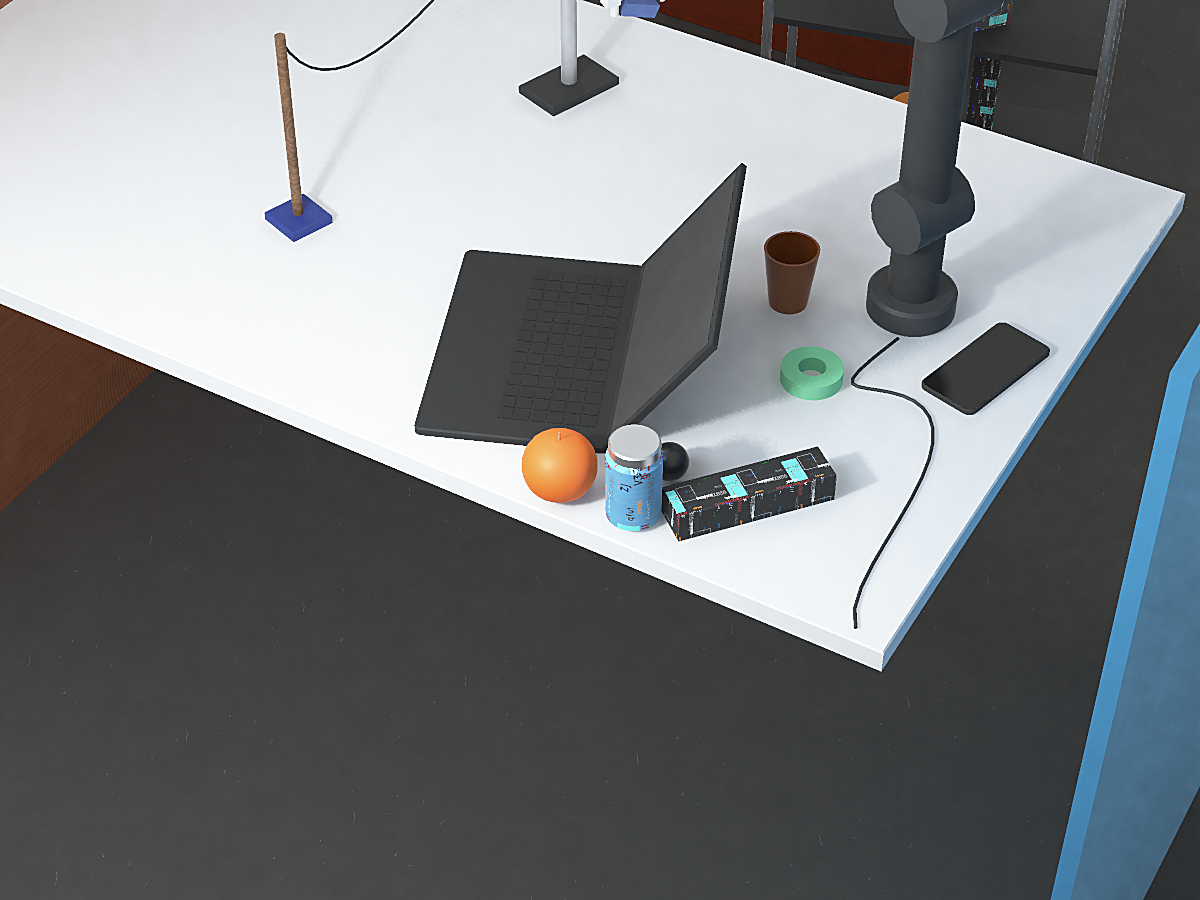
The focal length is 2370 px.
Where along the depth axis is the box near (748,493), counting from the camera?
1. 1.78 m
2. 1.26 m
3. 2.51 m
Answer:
3.
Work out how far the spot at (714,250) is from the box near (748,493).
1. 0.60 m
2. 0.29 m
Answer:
2.
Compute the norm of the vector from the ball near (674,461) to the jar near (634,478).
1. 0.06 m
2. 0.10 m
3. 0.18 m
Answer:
2.
